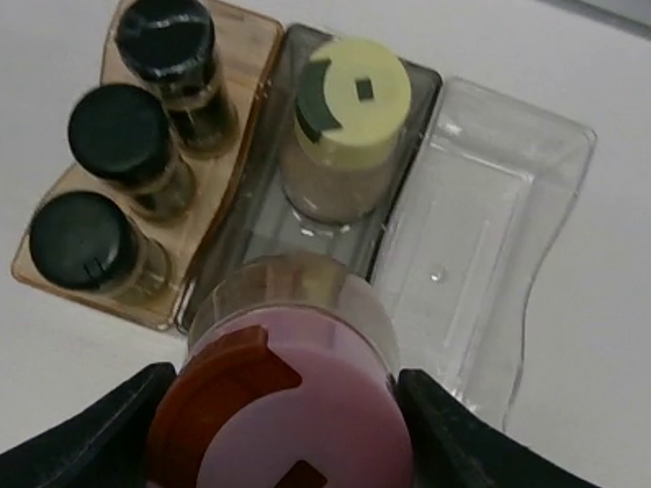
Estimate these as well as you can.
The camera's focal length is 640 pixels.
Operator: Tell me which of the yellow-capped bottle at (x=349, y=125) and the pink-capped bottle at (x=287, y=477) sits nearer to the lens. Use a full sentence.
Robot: Of the yellow-capped bottle at (x=349, y=125) and the pink-capped bottle at (x=287, y=477), the camera is closer to the pink-capped bottle.
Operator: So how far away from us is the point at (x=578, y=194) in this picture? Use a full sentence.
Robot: The distance from the camera to the point at (x=578, y=194) is 38.2 cm.
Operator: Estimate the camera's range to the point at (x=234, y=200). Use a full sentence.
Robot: The point at (x=234, y=200) appears at a camera distance of 32.9 cm.
